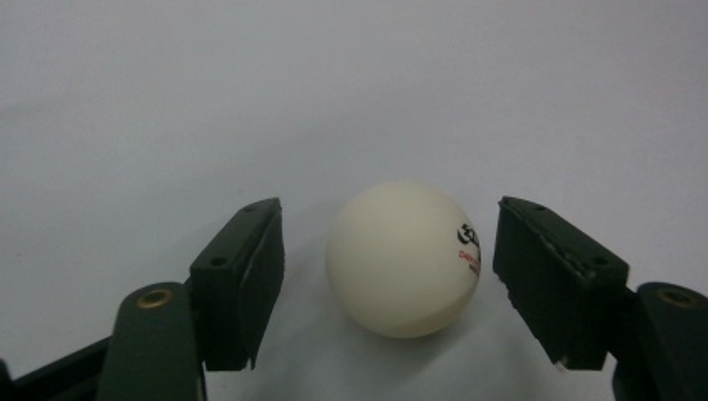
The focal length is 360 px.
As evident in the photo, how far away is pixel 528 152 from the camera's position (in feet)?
0.490

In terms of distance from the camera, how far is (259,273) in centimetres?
7.5

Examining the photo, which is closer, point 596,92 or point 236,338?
point 236,338

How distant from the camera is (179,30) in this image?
0.579 feet

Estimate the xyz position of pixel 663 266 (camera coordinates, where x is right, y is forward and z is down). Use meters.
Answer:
(0.107, 0.125, 0.023)

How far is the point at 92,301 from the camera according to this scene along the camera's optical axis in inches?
4.12

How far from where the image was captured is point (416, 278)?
0.261 ft

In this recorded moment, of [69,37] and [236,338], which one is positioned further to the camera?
[69,37]

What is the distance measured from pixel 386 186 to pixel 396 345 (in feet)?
0.155

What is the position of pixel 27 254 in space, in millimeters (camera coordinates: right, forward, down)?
(-101, 111, 17)

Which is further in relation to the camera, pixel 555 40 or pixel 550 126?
pixel 555 40

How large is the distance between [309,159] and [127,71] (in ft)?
0.311

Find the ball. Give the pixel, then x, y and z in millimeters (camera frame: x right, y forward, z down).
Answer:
[404, 258], at (11, 79, 12)

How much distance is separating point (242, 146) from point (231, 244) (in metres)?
0.078

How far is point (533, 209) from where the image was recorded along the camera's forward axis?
86mm

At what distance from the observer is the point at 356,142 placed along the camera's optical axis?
0.476 ft

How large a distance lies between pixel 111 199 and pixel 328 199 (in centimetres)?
7.4

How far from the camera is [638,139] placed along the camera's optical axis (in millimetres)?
158
